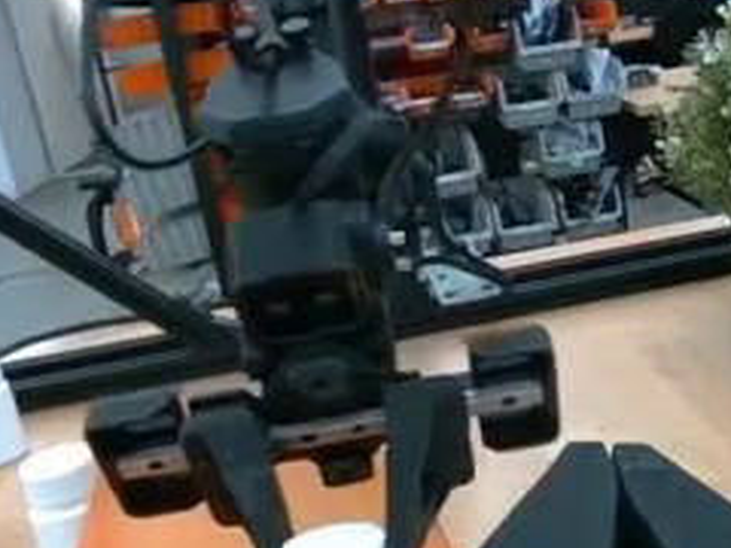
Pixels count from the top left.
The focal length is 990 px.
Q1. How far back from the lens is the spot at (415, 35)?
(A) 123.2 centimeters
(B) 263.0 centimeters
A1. B

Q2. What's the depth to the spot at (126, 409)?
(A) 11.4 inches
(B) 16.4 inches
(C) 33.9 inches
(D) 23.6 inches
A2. B

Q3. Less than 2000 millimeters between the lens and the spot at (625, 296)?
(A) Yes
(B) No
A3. A

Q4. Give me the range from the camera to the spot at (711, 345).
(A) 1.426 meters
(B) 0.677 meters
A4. B

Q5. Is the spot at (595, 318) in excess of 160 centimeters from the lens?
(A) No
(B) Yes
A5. A

